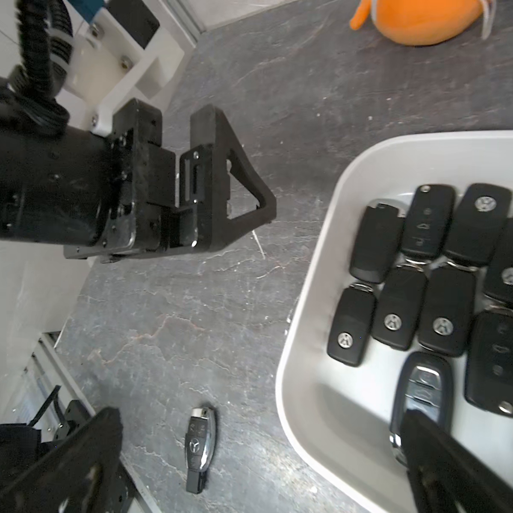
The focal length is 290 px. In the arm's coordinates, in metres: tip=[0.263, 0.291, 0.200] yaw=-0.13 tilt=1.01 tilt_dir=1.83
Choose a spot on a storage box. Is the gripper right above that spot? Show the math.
Storage box: at (292, 355)
Spot straight below the gripper: (381, 410)
Error right in the image ~ -0.052 m
Error up in the image ~ 0.038 m
Image right, in the arm's axes = (cos(yaw), sin(yaw)) = (cos(-0.13), sin(-0.13)) = (0.992, -0.130)
Image up, in the arm's axes = (-sin(yaw), cos(yaw)) = (0.130, 0.992)
Move = error right * image right + error up * image up = -0.052 * (0.992, -0.130) + 0.038 * (0.130, 0.992) = (-0.047, 0.044) m
Goal = tip + move = (0.263, 0.291) + (-0.047, 0.044) = (0.216, 0.335) m
Length of the move = sqrt((-0.047)**2 + 0.044**2) = 0.064 m
Lined up (within 0.02 m)? 0.064 >= 0.02, so no
